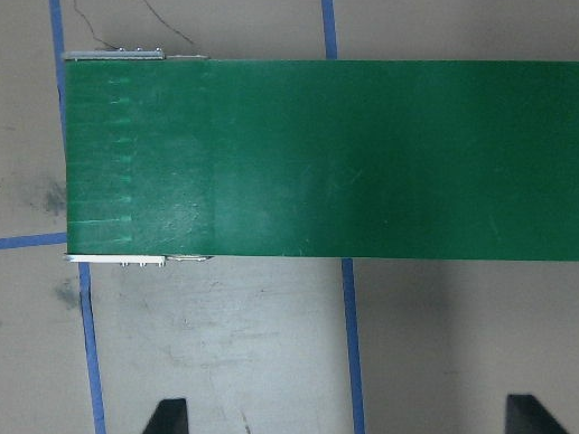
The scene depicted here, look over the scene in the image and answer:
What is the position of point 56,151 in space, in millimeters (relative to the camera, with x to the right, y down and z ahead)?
(-212, -60, 477)

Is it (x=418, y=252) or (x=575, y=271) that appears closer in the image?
(x=418, y=252)

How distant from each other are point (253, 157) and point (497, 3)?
10.05 inches

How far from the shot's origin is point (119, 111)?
401 mm

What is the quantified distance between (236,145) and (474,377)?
0.971 ft

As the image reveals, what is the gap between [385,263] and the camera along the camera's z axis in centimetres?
46.4

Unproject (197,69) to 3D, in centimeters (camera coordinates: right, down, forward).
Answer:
(-7.0, -11.2, 39.6)

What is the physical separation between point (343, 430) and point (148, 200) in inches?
10.69

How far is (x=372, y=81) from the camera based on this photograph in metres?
0.391

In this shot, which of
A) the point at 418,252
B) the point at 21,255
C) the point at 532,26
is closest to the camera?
the point at 418,252

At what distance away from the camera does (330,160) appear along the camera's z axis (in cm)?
39.4

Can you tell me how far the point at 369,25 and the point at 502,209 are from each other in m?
0.198

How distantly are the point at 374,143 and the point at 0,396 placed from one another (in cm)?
41.7

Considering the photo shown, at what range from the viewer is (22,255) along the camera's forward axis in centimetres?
48.4

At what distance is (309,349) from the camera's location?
47.2cm

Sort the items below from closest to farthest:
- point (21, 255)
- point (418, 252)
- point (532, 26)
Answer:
1. point (418, 252)
2. point (532, 26)
3. point (21, 255)

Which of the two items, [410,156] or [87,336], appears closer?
[410,156]

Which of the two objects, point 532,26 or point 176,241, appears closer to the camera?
point 176,241

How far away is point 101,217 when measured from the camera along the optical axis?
40.5cm

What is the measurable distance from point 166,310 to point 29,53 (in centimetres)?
26.3

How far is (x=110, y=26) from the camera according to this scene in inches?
18.41

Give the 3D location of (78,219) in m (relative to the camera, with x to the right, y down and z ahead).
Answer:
(-0.163, 0.002, 0.407)

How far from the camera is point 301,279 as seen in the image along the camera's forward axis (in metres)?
0.469
